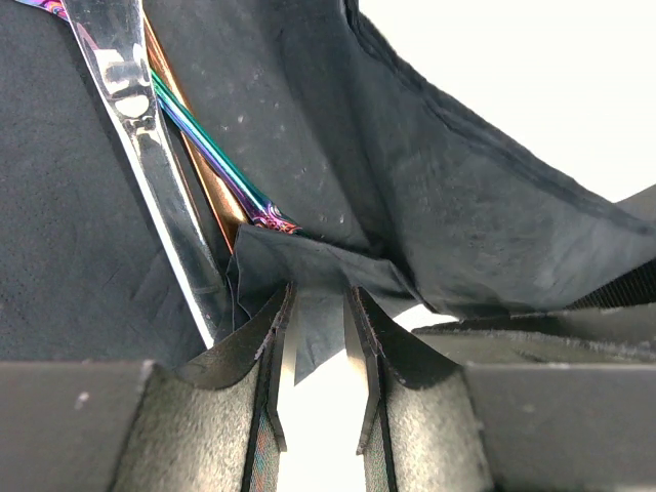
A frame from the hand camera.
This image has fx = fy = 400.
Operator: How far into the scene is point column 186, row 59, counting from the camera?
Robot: 11.5 centimeters
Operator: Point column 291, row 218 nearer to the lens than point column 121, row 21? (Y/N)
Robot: N
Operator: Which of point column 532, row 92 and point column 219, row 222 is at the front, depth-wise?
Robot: point column 219, row 222
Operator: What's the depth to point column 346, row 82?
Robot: 13.8 centimeters
